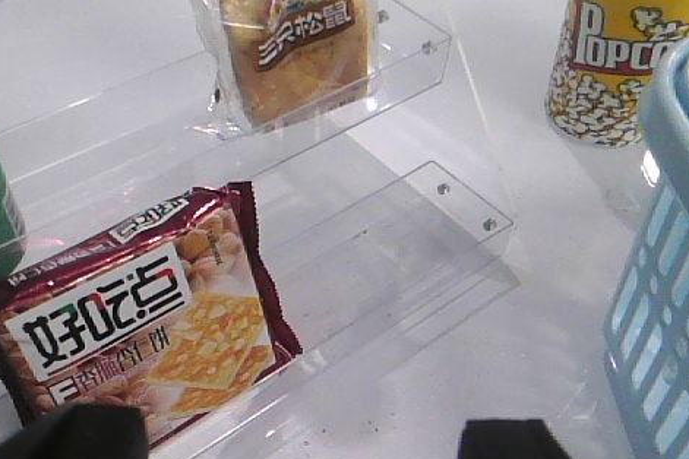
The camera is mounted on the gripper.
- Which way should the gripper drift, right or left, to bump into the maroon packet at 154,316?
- left
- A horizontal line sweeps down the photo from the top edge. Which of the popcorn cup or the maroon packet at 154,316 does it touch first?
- the popcorn cup
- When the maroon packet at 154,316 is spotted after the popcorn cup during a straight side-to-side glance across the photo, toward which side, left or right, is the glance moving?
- left
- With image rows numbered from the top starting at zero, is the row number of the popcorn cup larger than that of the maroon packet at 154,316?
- no
